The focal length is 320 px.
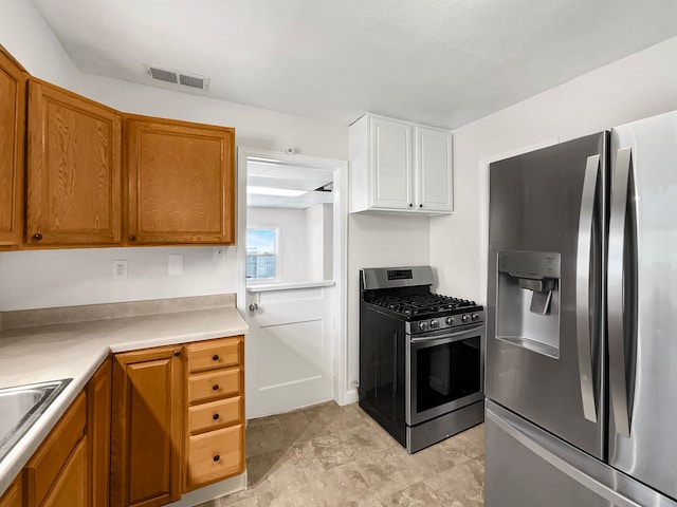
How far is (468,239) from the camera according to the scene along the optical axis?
273 centimetres

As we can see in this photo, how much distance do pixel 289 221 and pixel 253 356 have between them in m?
4.40

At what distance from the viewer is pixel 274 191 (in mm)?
4707

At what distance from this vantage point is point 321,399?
9.25 ft

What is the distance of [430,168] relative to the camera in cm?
274

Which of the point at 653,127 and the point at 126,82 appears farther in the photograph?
the point at 126,82

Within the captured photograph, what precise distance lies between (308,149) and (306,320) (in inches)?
56.6

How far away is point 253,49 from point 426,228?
2.13 meters

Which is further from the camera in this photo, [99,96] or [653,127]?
[99,96]

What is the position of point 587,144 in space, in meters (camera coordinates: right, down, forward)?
(0.90, -0.40, 1.16)

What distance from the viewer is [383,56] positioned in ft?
5.80

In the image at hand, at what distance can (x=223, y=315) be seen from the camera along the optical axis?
6.77 feet

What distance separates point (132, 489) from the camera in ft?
5.11

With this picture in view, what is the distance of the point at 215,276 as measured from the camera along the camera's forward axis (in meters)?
2.29

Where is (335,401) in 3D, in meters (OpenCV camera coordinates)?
(-0.02, 1.32, 2.84)

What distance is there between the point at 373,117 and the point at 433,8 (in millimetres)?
1109

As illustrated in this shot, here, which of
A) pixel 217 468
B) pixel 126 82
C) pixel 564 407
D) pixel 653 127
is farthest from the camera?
pixel 126 82

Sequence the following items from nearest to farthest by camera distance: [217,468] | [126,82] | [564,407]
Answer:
[564,407], [217,468], [126,82]

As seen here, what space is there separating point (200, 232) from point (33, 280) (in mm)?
949

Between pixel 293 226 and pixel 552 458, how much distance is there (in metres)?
5.88

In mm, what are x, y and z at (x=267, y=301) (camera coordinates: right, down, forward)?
(-579, 390, 2586)

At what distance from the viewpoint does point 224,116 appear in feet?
7.59

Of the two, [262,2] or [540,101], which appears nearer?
[262,2]
